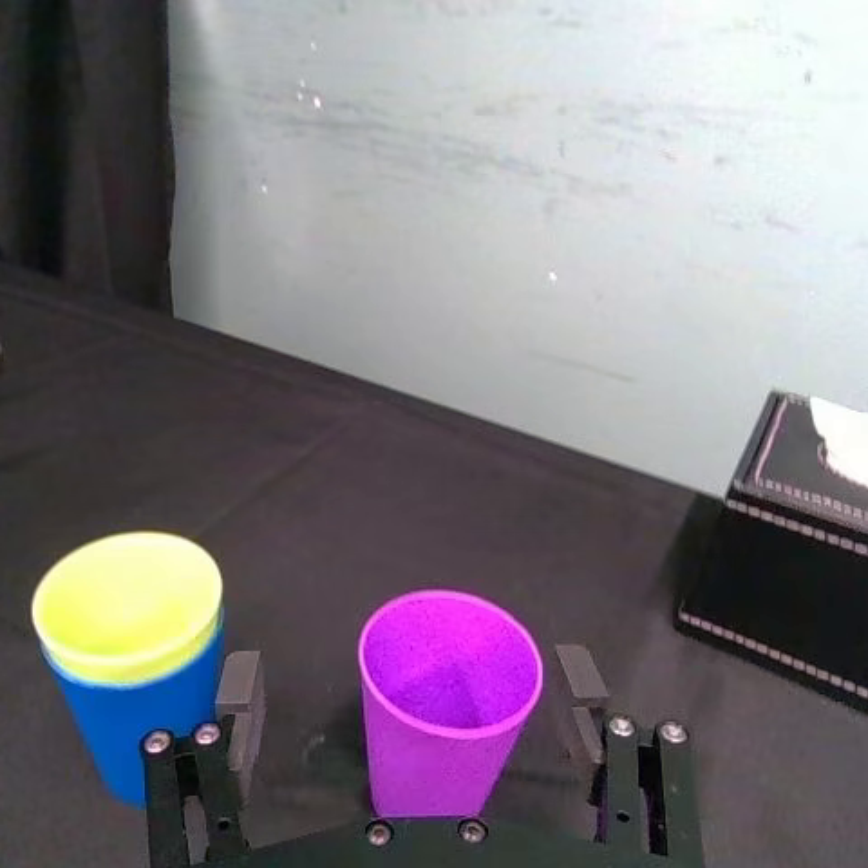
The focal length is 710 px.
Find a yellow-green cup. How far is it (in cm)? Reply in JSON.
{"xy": [129, 603], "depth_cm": 28.1}
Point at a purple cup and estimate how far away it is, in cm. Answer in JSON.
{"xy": [445, 695], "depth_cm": 29.1}
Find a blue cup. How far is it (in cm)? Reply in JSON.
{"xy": [122, 726], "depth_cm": 24.1}
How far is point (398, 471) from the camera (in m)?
0.494
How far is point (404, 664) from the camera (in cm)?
28.2
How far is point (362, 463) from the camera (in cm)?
50.1
